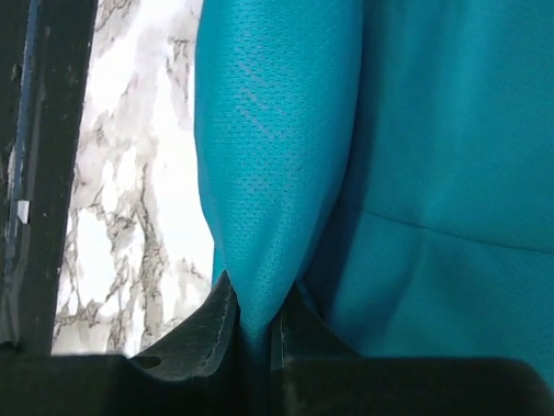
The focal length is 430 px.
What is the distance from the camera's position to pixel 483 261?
0.125 meters

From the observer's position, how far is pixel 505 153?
11.9 centimetres

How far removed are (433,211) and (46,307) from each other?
0.259 meters

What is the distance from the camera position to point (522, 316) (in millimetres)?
117

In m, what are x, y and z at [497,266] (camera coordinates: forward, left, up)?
(0.123, -0.063, -0.017)

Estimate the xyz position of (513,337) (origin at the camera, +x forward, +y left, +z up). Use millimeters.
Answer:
(118, -66, -36)

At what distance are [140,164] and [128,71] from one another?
0.155 ft

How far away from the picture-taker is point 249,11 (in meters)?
0.111

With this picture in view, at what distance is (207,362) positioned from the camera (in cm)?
7.3

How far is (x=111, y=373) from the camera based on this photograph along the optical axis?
0.109 ft

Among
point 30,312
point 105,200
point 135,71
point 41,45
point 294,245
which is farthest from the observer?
point 30,312

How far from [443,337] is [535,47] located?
0.085m

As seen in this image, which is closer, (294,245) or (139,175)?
(294,245)

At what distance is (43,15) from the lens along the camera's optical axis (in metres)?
0.263

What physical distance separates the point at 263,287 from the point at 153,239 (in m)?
0.122

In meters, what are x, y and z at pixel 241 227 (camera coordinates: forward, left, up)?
(0.114, 0.009, -0.005)

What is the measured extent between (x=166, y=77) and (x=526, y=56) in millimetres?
150

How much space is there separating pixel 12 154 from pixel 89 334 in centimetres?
13.2

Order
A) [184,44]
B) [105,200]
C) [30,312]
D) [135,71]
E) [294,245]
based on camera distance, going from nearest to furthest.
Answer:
[294,245] → [184,44] → [135,71] → [105,200] → [30,312]

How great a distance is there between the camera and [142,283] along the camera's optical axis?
223 mm

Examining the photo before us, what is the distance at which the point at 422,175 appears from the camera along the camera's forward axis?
13.3 centimetres

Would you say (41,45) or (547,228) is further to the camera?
(41,45)

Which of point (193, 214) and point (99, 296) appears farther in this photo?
point (99, 296)
